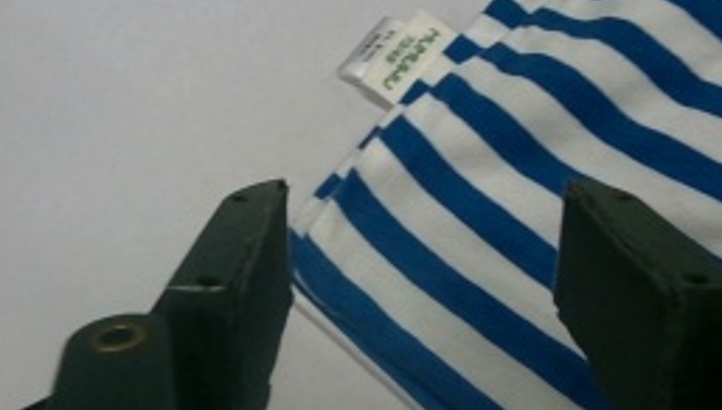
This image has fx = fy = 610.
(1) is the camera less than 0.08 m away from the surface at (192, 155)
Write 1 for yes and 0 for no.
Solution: 0
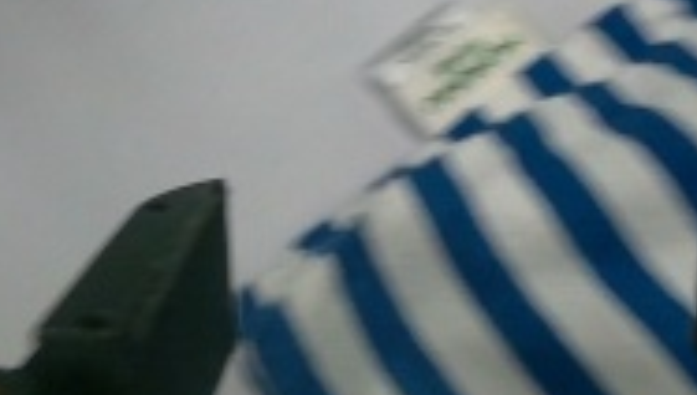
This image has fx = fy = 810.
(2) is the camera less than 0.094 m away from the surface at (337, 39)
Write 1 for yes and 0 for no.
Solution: 0
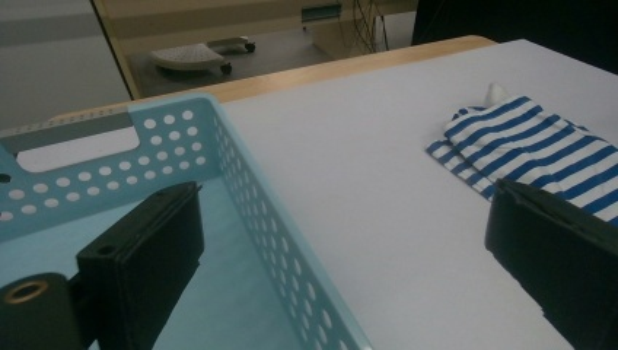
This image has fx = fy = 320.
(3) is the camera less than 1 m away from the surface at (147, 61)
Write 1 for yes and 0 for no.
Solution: 0
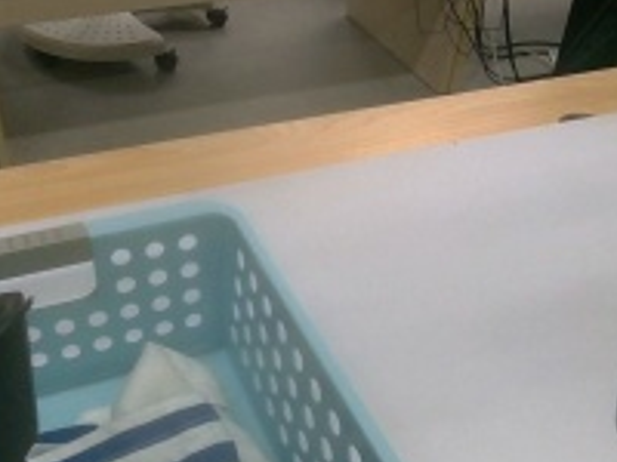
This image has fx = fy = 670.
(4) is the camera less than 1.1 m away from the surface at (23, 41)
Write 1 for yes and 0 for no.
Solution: 0
